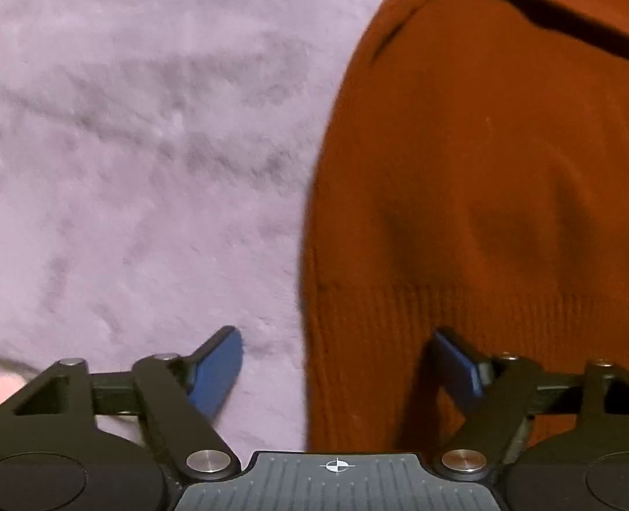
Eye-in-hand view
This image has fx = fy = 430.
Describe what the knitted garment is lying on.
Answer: The knitted garment is lying on a soft, pale purple fabric.
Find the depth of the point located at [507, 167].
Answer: Approximately 176 mm
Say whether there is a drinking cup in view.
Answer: No, there isn't one.
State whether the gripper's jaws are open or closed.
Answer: Open
